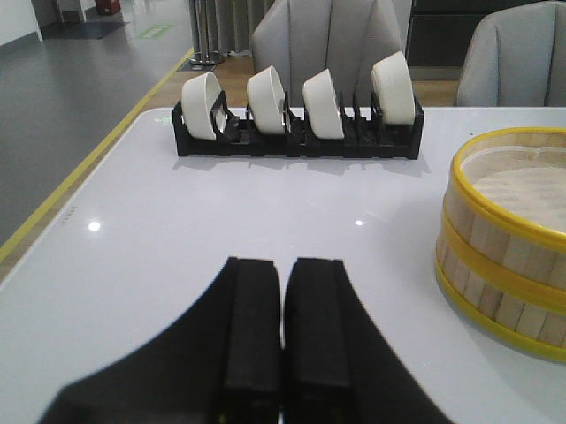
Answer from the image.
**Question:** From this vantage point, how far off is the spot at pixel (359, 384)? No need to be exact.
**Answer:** That's 7 centimeters.

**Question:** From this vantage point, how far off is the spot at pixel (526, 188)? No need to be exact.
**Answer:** That's 46 centimeters.

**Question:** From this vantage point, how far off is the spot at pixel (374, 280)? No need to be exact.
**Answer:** That's 48 centimeters.

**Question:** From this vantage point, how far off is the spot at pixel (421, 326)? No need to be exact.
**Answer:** That's 42 centimeters.

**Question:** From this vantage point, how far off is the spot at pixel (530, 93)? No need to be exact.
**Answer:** That's 103 centimeters.

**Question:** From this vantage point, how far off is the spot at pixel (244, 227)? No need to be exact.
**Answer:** That's 56 centimeters.

